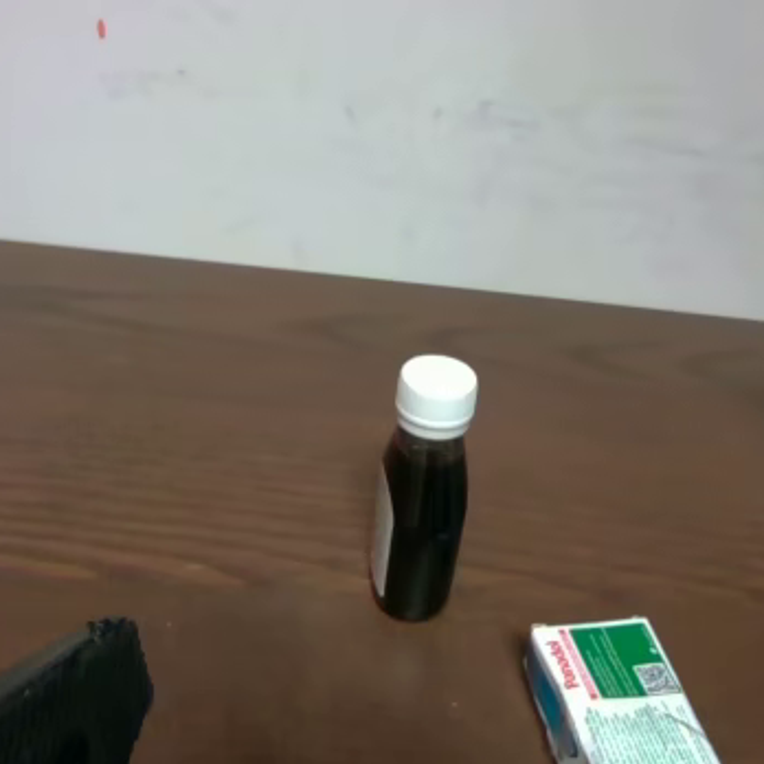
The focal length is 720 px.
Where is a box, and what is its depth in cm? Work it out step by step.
Pixel: (626, 736)
Opposite edges: (549, 739), (680, 688)
Span in pixels = √((680 - 549)² + (739 - 688)²) = 141 px
Real span ≈ 5.1 cm
Depth = focal length · real span / span in pixels = 720 · 5.1 / 141 = 26.0 cm
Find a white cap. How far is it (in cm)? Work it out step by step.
Pixel: (435, 396)
Opposite edges: (432, 438), (440, 355)
Span in pixels = √((440 - 432)² + (438 - 355)²) = 83 px
Real span ≈ 3.2 cm
Depth = focal length · real span / span in pixels = 720 · 3.2 / 83 = 27.8 cm
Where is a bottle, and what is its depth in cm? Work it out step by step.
Pixel: (422, 492)
Opposite edges: (378, 483), (466, 492)
Span in pixels = √((466 - 378)² + (492 - 483)²) = 88 px
Real span ≈ 3.5 cm
Depth = focal length · real span / span in pixels = 720 · 3.5 / 88 = 28.6 cm
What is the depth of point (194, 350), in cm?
47.8
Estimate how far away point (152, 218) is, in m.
0.58
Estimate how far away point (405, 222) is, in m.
0.59
